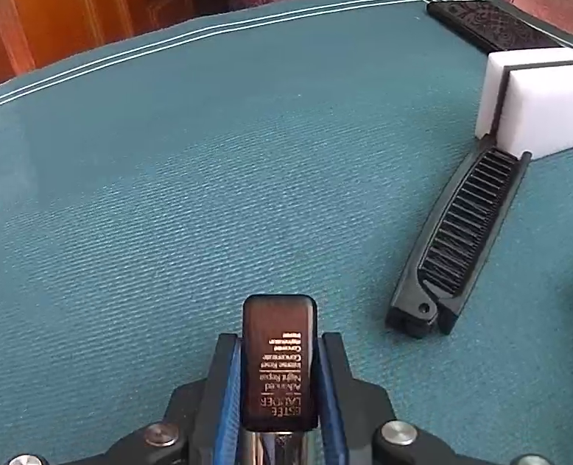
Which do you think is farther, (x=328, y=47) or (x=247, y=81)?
(x=328, y=47)

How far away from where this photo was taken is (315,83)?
0.273 meters

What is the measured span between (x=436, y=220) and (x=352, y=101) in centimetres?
11.8

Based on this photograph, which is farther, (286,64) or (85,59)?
(85,59)

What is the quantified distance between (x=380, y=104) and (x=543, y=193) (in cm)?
10.7

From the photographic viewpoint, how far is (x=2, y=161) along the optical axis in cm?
24.5

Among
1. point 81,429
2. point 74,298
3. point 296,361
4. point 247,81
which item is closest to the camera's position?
point 296,361

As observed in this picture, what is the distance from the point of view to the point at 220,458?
0.075m

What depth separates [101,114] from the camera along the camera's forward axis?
271mm

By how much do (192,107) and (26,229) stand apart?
0.401 ft

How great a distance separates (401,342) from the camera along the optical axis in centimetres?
14.7

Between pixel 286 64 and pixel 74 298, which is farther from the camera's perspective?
pixel 286 64

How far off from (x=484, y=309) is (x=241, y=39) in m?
0.276

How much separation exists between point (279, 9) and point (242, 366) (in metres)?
0.359

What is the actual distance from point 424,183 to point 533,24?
0.932ft

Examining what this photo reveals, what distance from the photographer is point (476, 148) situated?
0.182 meters

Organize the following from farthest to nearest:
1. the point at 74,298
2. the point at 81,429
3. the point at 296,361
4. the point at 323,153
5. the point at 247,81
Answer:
the point at 247,81 → the point at 323,153 → the point at 74,298 → the point at 81,429 → the point at 296,361

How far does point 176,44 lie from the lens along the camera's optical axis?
34.0 centimetres

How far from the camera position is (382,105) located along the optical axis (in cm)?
25.0

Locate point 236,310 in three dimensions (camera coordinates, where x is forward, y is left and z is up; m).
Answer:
(0.160, 0.018, -0.028)

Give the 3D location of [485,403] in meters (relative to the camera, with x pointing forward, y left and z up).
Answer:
(0.129, -0.065, -0.055)

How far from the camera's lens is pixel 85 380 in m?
0.143

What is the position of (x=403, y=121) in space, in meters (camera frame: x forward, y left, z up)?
(0.238, -0.064, 0.061)
